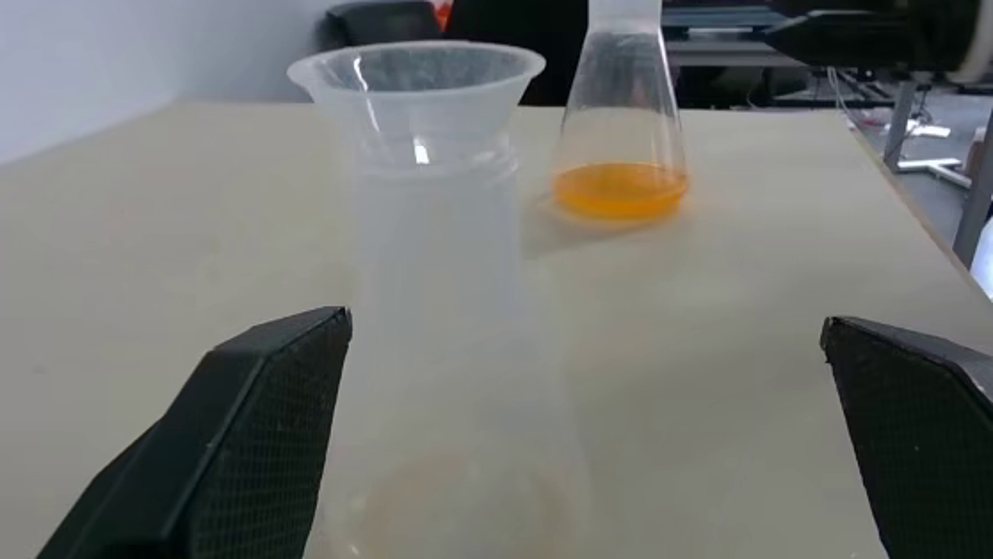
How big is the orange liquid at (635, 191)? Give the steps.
True size ≈ 8.6 cm
Endpoints: (554, 191), (686, 191)
Apparent size = 686 - 554 = 132 px
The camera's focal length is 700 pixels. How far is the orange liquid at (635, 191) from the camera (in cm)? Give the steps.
Distance = focal length · true size / apparent size = 700 · 8.6 / 132 = 45.6 cm
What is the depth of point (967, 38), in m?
0.32
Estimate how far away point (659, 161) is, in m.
0.44
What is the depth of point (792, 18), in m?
0.37
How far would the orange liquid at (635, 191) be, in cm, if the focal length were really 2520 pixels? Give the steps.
Distance = focal length · true size / apparent size = 2520 · 8.6 / 132 = 164.2 cm
